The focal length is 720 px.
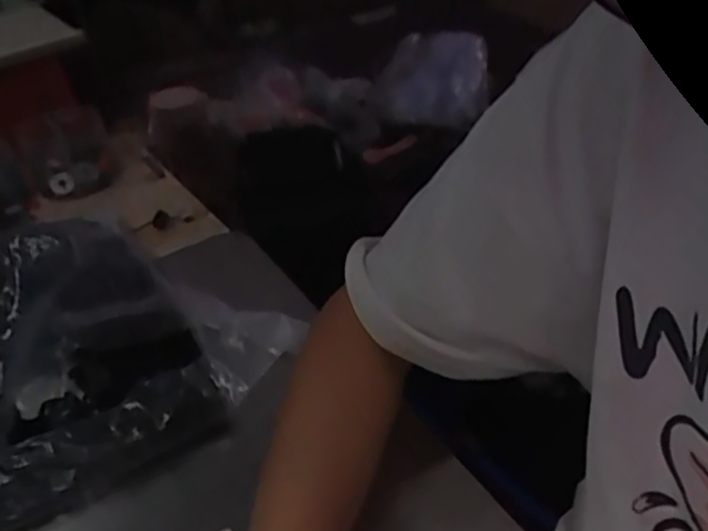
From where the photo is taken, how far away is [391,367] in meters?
0.414

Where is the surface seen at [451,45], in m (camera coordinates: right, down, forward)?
(0.165, -0.369, 1.203)

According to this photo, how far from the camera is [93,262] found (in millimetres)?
530

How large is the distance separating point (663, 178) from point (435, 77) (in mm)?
959

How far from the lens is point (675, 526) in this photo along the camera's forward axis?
30.5cm

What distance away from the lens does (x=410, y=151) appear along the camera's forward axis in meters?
1.135

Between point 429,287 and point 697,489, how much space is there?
0.149 metres

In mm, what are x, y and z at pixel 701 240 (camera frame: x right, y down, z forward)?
(133, -10, 274)

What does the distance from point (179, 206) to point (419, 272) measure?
1.294ft

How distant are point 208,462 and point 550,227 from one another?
26.5cm

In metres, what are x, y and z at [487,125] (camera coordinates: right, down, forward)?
(0.064, -0.068, 0.346)

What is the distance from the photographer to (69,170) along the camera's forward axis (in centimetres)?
71.8

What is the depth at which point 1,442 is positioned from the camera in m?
0.410

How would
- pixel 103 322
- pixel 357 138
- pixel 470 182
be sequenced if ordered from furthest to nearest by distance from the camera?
pixel 357 138 > pixel 103 322 > pixel 470 182

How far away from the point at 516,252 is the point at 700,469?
119mm

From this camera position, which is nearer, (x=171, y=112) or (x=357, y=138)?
(x=171, y=112)

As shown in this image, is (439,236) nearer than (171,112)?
Yes

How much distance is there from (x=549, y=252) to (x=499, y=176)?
0.135 ft

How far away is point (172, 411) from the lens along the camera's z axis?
0.426 meters

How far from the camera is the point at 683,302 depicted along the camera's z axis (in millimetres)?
279

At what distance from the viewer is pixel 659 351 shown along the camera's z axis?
28.5 cm

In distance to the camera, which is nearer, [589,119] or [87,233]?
[589,119]

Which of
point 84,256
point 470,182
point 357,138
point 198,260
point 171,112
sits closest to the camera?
point 470,182
